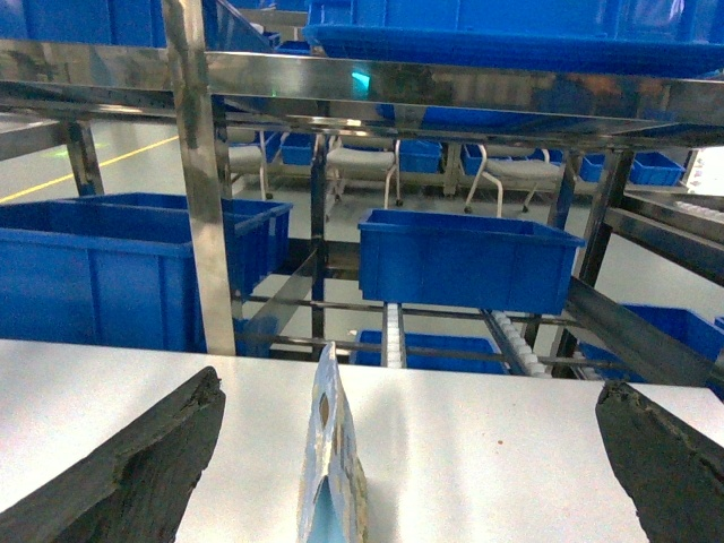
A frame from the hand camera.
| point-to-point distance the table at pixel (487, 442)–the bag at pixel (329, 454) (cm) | 25.8 |
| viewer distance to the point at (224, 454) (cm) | 44.0 |
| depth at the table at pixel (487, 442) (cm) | 46.9 |
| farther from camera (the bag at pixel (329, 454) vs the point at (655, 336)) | point at (655, 336) |
